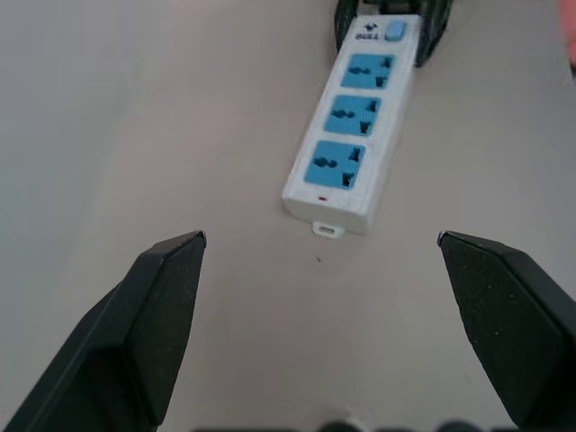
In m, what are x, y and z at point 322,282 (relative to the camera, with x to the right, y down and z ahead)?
(0.022, 0.041, 0.226)

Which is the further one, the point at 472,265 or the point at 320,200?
the point at 320,200

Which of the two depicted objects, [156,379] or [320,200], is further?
[320,200]

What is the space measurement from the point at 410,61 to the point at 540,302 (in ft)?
0.755

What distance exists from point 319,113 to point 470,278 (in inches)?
7.38

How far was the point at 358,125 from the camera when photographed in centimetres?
23.6

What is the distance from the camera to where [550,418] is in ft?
0.207

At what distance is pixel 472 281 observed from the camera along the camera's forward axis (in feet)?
0.281

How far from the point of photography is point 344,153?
0.754 ft

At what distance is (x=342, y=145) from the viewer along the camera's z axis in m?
0.233

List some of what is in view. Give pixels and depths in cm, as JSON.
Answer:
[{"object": "strip", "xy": [351, 148], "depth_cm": 23.0}]

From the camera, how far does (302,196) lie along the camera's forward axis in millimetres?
226

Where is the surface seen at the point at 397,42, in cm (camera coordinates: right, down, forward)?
(8.1, -12.9, 26.0)

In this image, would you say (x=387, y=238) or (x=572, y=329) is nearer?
(x=572, y=329)

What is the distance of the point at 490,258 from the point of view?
0.077m

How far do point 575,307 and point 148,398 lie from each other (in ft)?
0.257

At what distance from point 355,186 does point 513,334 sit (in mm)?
154

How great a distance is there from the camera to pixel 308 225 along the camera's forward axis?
24.9 centimetres
